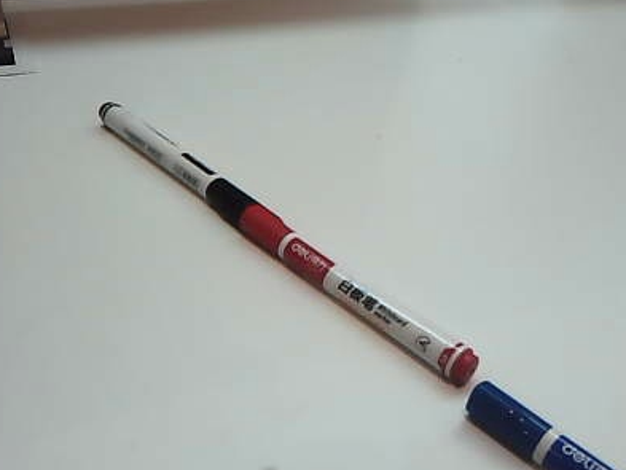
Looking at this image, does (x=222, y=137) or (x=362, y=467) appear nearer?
(x=362, y=467)

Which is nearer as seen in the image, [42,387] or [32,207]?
[42,387]

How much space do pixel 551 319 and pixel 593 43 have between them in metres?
0.39

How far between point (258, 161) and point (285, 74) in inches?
5.18

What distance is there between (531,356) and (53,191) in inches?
10.47

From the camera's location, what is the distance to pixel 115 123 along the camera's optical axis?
0.45 meters

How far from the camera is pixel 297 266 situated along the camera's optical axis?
35.5cm

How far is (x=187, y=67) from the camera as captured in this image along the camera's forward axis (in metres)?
0.55

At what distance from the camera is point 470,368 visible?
0.30m

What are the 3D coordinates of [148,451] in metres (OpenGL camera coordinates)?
(-0.061, -0.080, -0.270)

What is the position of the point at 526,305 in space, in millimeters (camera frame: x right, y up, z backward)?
(104, -34, -351)

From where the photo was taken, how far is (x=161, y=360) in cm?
30.7

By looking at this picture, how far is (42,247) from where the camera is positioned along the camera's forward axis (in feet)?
1.19

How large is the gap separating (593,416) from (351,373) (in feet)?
0.33

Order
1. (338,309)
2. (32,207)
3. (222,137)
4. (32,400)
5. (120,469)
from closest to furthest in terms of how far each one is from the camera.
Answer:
1. (120,469)
2. (32,400)
3. (338,309)
4. (32,207)
5. (222,137)

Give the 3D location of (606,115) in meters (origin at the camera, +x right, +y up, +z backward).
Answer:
(0.215, 0.088, -0.529)

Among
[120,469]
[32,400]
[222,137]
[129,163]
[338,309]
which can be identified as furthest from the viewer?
[222,137]

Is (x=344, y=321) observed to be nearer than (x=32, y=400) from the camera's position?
No

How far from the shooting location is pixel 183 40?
58.8 cm

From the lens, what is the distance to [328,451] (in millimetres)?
275

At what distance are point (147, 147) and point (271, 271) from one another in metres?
0.13

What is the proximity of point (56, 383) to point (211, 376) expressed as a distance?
6.1cm

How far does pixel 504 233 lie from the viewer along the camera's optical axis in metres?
0.40
